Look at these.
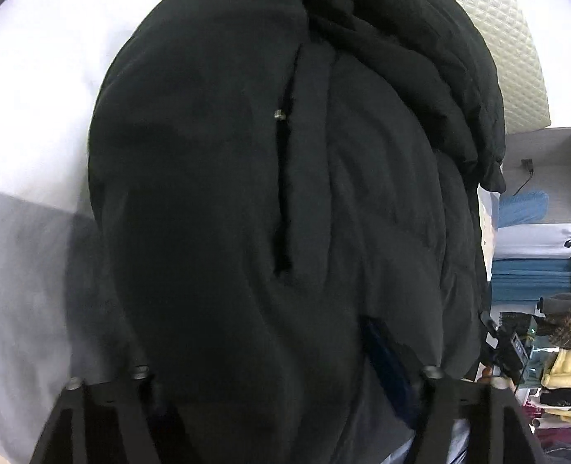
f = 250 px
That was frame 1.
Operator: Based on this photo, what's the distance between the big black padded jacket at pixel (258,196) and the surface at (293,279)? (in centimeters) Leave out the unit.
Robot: 3.4
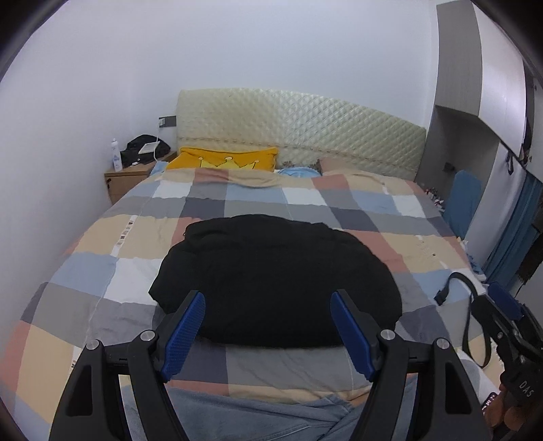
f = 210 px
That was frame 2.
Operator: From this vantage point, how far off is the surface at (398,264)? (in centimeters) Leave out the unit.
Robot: 62.4
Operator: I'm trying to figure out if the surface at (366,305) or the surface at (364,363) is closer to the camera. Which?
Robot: surface at (364,363)
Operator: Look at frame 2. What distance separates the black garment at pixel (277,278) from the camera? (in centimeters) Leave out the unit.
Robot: 36.4
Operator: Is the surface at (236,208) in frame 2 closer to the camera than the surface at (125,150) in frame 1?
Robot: No
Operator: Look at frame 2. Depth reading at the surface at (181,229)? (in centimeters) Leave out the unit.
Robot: 67.0
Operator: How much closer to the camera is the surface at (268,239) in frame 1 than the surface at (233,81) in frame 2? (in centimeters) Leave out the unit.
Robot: 97.2
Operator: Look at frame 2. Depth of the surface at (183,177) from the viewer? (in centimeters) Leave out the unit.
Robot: 97.1
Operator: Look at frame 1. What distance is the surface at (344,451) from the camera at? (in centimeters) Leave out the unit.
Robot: 8.8
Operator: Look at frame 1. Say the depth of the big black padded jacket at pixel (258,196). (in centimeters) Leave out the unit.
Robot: 9.5
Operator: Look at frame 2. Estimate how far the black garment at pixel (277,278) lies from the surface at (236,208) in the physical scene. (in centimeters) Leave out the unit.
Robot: 51.5
